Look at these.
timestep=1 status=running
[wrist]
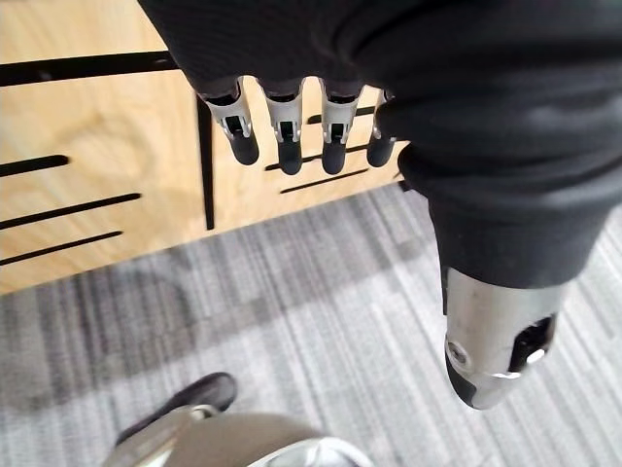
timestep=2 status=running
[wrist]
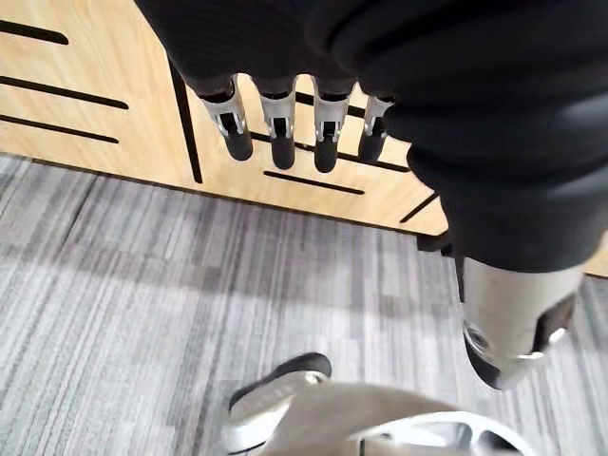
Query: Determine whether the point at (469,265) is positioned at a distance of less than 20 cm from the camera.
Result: yes
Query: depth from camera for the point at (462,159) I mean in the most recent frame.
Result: 5.5 cm
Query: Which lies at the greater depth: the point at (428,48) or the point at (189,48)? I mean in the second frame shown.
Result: the point at (189,48)
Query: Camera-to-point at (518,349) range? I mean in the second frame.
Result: 8.2 cm
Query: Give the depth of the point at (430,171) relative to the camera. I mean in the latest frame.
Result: 6.3 cm
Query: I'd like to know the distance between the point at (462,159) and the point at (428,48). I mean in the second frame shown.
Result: 2.0 cm
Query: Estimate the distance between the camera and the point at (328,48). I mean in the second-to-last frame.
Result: 6.2 cm
